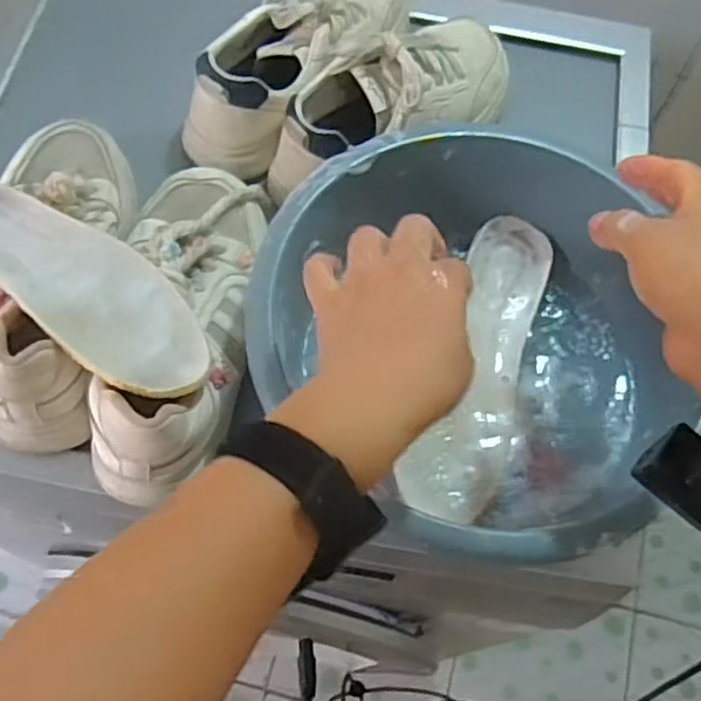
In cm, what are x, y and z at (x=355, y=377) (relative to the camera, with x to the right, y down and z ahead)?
(0.2, 1.1, 30.5)

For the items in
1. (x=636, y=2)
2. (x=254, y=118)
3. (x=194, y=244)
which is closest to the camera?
(x=194, y=244)

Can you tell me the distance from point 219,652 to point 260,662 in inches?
42.18

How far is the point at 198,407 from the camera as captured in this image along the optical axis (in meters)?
0.462

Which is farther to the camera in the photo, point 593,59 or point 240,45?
point 593,59

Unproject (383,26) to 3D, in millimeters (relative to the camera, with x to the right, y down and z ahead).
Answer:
(29, -281, 656)

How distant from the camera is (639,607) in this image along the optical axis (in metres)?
1.316

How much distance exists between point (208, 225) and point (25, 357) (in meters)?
0.168

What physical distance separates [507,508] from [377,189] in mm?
244

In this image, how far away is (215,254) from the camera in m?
0.536

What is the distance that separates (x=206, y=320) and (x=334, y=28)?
268 mm

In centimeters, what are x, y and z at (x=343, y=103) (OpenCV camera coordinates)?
(-0.6, -20.0, 61.1)

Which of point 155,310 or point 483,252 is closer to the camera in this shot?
point 155,310

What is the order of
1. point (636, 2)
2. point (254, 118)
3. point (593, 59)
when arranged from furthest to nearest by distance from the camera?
point (636, 2), point (593, 59), point (254, 118)

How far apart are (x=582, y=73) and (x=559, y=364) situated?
1.133ft

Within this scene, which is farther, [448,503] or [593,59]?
[593,59]

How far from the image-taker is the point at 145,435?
0.430 meters

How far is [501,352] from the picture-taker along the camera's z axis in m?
0.534

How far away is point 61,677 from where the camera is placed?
0.212 meters

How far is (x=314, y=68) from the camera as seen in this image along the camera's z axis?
591mm

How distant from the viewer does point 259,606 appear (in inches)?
10.43

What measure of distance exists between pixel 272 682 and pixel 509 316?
3.060ft

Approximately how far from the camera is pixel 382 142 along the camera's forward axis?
1.684 ft
